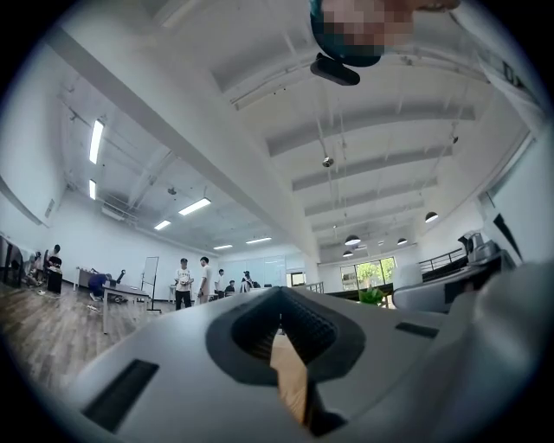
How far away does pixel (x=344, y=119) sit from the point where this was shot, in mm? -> I'd estimate 2003 millimeters.
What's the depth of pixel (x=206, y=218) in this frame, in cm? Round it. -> Estimated at 475 centimeters.
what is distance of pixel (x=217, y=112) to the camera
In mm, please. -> About 1231 millimeters.
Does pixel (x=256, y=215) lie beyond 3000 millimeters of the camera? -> Nope.
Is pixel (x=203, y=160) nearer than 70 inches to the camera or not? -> Yep.
